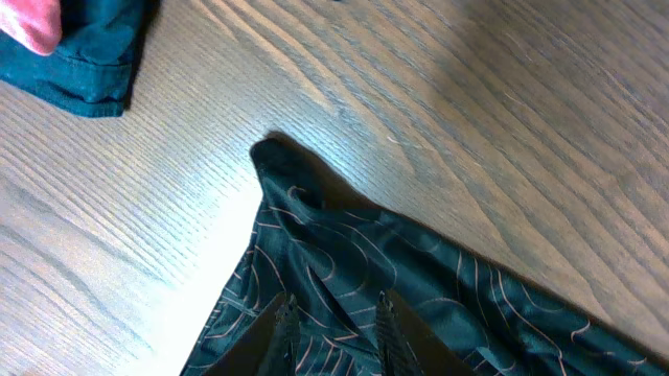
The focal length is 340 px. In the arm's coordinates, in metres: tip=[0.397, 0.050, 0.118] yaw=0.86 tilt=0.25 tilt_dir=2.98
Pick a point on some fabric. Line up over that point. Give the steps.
Fabric: at (330, 255)
Going straight down, the gripper lands at: (362, 192)
Offset right in the picture: about -0.018 m
Offset up in the picture: about -0.036 m
Picture right, in the arm's axes = (cos(yaw), sin(yaw)) = (cos(0.86), sin(0.86)) = (0.652, 0.758)
Picture up, in the arm's axes = (-sin(yaw), cos(yaw)) = (-0.758, 0.652)
Move = offset right * picture right + offset up * picture up = -0.018 * (0.652, 0.758) + (-0.036) * (-0.758, 0.652) = (0.016, -0.037) m
Target = tip + move = (0.397, 0.050) + (0.016, -0.037) = (0.413, 0.013) m
Length of the move = sqrt(0.016^2 + (-0.037)^2) = 0.040 m
Lined up already (within 0.02 m)? 0.040 >= 0.02, so no
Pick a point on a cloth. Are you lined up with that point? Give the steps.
Cloth: at (26, 27)
Going straight down, the gripper lands at: (362, 192)
Offset right in the picture: about -0.154 m
Offset up in the picture: about 0.088 m
Picture right, in the arm's axes = (cos(yaw), sin(yaw)) = (cos(0.86), sin(0.86)) = (0.652, 0.758)
Picture up, in the arm's axes = (-sin(yaw), cos(yaw)) = (-0.758, 0.652)
Move = offset right * picture right + offset up * picture up = -0.154 * (0.652, 0.758) + 0.088 * (-0.758, 0.652) = (-0.167, -0.059) m
Target = tip + move = (0.397, 0.050) + (-0.167, -0.059) = (0.230, -0.009) m
Length of the move = sqrt((-0.167)^2 + (-0.059)^2) = 0.177 m
Lined up (within 0.02 m)? 0.177 >= 0.02, so no
